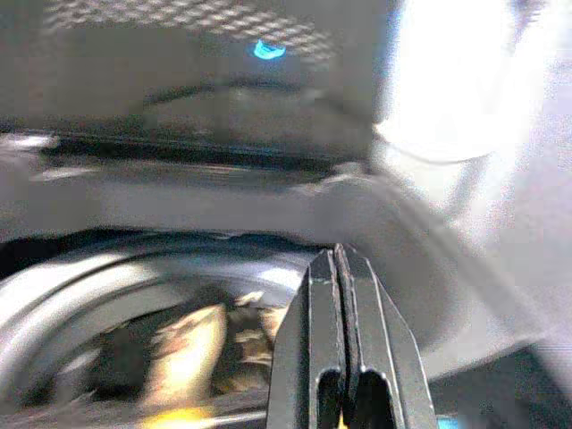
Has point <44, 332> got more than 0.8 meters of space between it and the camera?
No
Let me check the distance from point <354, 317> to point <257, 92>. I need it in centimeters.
Approx. 37.9 centimeters
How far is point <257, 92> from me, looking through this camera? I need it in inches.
Approx. 16.4 inches
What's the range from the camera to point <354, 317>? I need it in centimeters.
Approx. 7.7 centimeters
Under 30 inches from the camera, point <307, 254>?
Yes
